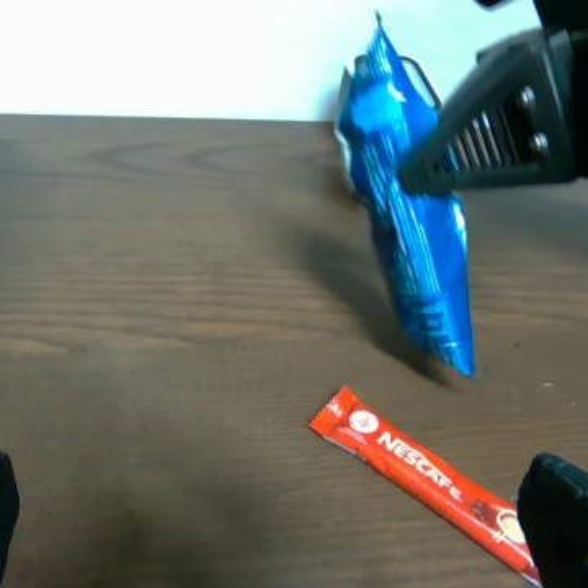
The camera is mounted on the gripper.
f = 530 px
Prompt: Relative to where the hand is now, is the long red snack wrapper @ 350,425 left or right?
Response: Right, that's it.

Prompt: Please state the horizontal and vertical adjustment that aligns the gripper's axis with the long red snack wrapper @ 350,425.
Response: Move the gripper 4.6 centimeters right and 11.4 centimeters down.

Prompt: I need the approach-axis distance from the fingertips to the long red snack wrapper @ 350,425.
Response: Close to 15.2 centimeters.

